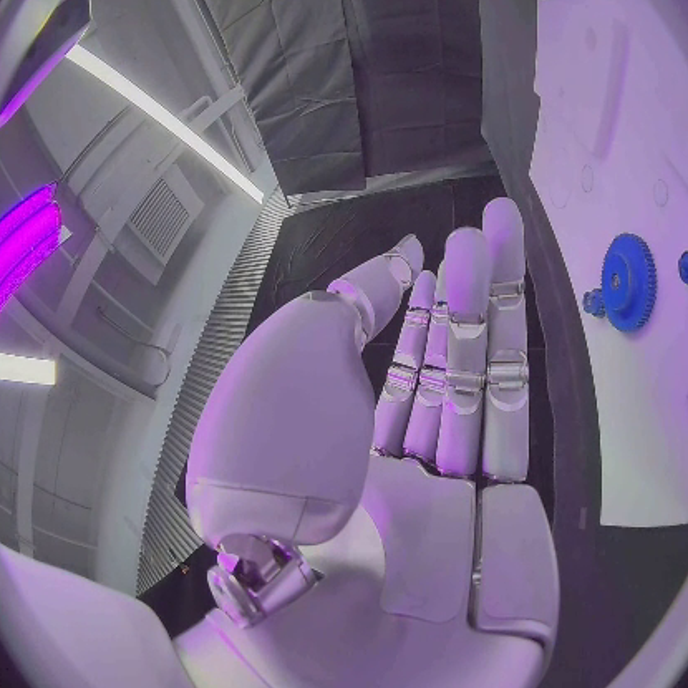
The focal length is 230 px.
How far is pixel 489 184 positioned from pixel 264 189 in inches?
73.45

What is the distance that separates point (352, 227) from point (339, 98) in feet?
1.699

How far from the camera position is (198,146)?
106.8 cm

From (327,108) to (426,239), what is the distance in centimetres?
70.7

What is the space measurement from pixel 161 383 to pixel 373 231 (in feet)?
4.665

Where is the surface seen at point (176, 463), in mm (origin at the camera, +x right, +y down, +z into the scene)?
(-861, 500, 930)

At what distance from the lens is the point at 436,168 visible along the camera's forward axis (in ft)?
3.077

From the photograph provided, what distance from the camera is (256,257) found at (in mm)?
1346

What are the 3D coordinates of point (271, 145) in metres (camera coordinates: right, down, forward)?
(-0.440, -0.918, 1.076)

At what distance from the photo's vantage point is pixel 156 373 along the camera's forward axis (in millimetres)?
1168

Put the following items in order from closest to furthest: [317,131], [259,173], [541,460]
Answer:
[541,460], [317,131], [259,173]

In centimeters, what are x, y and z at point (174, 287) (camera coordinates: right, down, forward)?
(-132.3, -32.9, 146.1)

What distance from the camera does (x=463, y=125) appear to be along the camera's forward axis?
2.388 feet

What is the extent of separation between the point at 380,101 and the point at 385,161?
0.264 meters

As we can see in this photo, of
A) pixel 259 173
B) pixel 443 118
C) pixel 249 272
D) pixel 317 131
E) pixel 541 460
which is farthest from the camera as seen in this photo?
pixel 259 173

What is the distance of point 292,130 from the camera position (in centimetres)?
98.0

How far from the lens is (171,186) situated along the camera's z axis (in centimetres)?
136.3

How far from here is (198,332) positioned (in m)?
1.244

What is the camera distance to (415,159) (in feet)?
3.107

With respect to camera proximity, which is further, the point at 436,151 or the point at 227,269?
the point at 227,269

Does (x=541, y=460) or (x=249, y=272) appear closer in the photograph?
(x=541, y=460)

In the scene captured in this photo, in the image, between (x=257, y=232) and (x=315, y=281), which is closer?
(x=315, y=281)

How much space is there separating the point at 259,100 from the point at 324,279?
875mm
